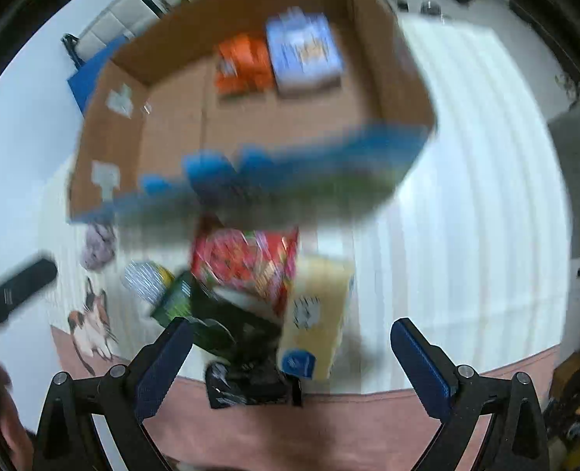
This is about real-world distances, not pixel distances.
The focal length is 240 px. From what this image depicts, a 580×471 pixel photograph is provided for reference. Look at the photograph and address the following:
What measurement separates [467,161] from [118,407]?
0.307m

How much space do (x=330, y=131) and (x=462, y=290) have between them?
0.203m

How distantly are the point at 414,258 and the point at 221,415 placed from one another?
0.304m

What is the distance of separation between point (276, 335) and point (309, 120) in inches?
8.26

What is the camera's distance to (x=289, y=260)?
0.197m

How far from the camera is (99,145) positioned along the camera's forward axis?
0.706 ft

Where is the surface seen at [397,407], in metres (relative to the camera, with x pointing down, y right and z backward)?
(0.187, 0.120, -0.193)

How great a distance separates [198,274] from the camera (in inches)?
8.14

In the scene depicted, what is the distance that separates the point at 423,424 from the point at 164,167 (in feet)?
1.482

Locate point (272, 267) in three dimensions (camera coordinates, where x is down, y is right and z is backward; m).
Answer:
(0.026, -0.014, -0.197)

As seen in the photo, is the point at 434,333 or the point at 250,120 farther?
the point at 250,120

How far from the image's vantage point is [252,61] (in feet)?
0.671

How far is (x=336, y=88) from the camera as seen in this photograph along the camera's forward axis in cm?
21.3

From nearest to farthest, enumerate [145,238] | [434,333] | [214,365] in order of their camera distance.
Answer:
[434,333]
[214,365]
[145,238]

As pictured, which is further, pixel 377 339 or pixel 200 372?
pixel 200 372

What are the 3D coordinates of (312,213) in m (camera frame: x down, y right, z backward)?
(-0.021, 0.022, -0.227)

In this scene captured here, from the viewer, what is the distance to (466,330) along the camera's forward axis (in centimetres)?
18.2

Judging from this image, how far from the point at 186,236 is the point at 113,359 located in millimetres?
295

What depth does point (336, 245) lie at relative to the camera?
22.1cm

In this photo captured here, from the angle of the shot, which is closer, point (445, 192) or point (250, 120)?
point (445, 192)

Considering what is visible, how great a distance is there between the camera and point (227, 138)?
0.811 ft

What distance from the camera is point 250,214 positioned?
241mm

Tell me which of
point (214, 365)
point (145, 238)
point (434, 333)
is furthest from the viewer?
point (145, 238)
